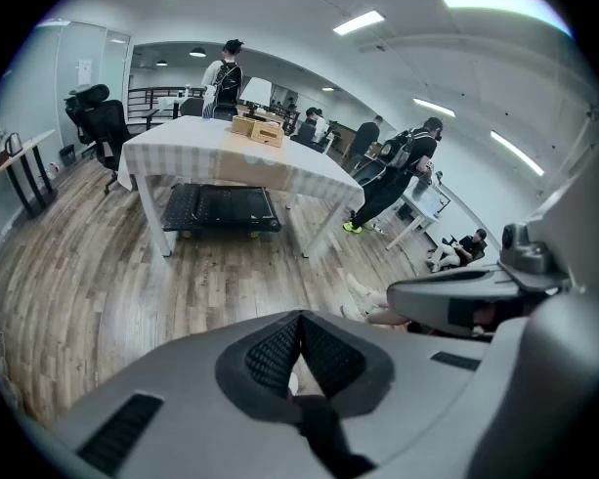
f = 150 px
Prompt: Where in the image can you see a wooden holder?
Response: column 259, row 131

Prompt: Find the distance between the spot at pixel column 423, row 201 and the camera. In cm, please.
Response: 171.5

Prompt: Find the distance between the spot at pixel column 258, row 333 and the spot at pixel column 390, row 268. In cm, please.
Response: 215.8

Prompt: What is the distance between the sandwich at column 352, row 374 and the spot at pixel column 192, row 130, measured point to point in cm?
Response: not visible

